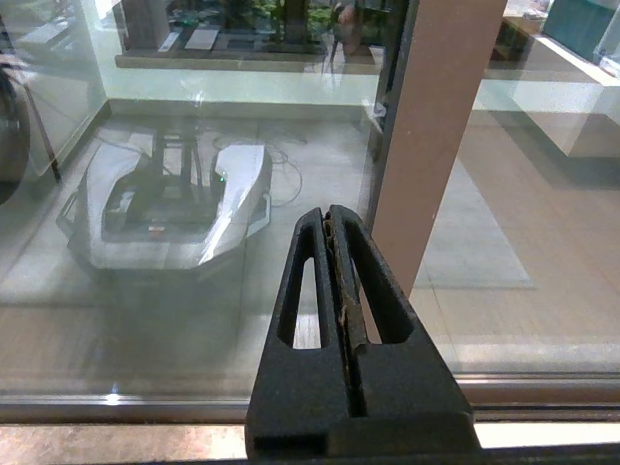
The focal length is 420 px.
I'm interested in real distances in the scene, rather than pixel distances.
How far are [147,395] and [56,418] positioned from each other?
0.724 feet

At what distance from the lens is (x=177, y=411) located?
989 mm

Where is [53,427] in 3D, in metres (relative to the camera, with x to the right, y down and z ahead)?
(-0.606, 0.460, 0.945)

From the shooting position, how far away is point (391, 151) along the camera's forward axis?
438mm

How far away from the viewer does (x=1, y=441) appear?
0.907 m

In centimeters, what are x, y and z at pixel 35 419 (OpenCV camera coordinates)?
(-66.3, 45.1, 96.5)

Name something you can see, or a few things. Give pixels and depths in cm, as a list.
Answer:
- floor track (72, 407): 96.2 cm

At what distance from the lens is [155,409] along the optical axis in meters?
0.984

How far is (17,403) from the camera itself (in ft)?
3.124

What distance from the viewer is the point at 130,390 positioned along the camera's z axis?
3.280 feet

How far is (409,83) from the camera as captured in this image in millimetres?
385

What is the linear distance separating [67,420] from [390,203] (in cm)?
97.3

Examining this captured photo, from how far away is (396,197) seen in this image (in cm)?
47.8

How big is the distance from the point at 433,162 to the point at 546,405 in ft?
2.762
